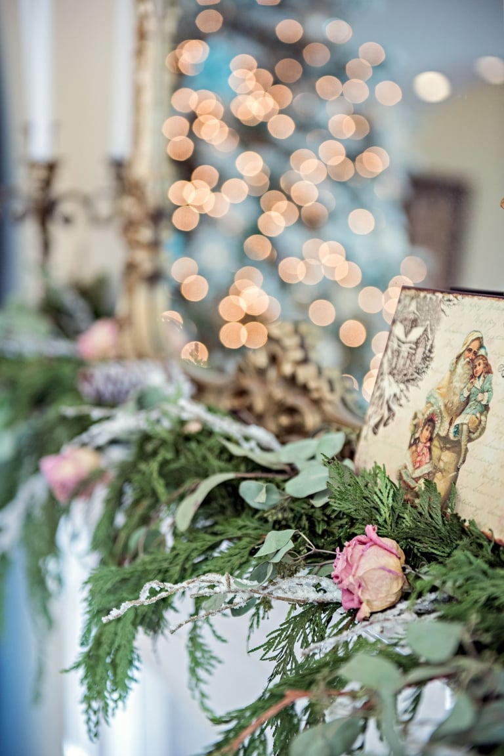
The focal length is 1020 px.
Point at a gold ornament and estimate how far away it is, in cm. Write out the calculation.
Position in the image: (281, 386)
Opposite edges: (186, 368), (350, 399)
Size in the image = √((350 − 186)² + (399 − 368)²) = 167 px
Actual size ≈ 12.7 cm
Distance from the camera = focal length × actual size / size in the image = 1020 × 12.7 / 167 = 77.6 cm
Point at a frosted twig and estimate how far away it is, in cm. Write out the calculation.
Position in the image: (238, 590)
Opposite edges: (102, 617), (338, 588)
Size in the image = √((338 − 102)² + (617 − 588)²) = 238 px
Actual size ≈ 12.8 cm
Distance from the camera = focal length × actual size / size in the image = 1020 × 12.8 / 238 = 54.9 cm
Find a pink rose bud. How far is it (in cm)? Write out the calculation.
Position in the image: (369, 573)
Opposite edges: (364, 618), (374, 525)
Size in the image = √((374 − 364)² + (618 − 525)²) = 94 px
Actual size ≈ 4.9 cm
Distance from the camera = focal length × actual size / size in the image = 1020 × 4.9 / 94 = 53.2 cm
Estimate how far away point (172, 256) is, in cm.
103.2
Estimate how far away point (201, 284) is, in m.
1.011
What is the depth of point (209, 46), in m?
0.976
